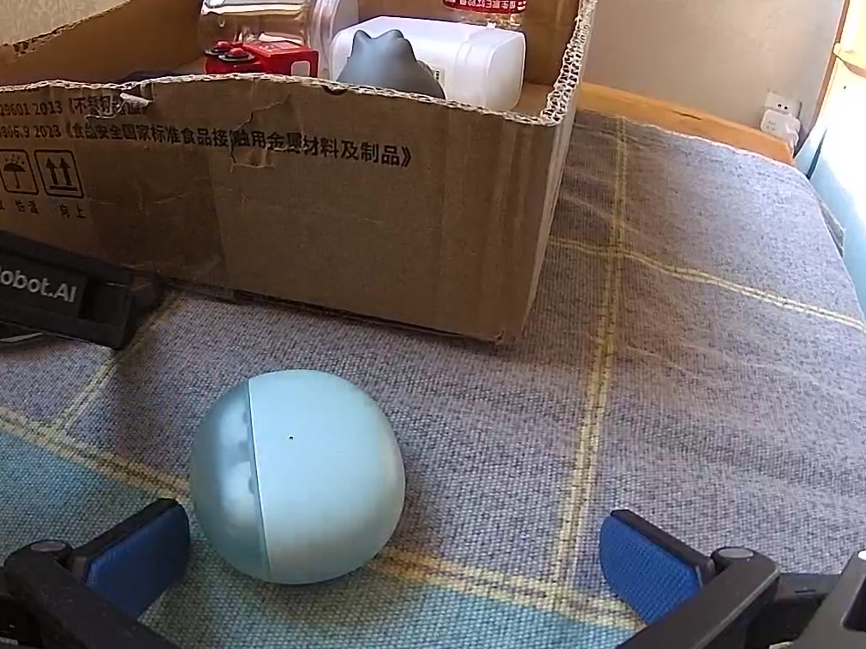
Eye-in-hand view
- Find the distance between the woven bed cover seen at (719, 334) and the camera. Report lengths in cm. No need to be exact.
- approximately 21 cm
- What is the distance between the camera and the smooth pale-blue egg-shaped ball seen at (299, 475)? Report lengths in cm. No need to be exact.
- approximately 13 cm
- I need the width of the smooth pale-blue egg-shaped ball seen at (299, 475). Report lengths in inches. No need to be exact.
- approximately 2 in
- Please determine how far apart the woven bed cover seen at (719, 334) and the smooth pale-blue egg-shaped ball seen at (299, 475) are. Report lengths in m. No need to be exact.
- approximately 0.16 m
